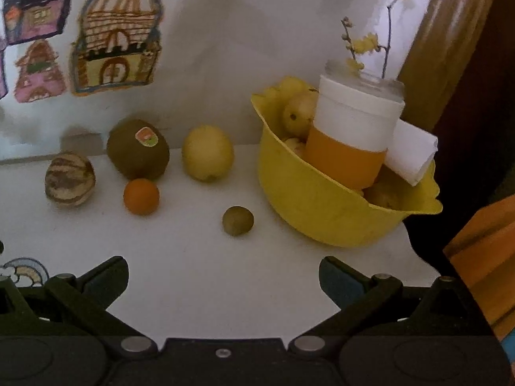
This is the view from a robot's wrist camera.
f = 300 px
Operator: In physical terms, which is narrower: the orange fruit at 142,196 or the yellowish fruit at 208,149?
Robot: The orange fruit.
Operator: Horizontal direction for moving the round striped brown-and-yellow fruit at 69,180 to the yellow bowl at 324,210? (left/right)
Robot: Right.
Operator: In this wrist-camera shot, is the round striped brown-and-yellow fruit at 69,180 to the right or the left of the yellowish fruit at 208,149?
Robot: Left.
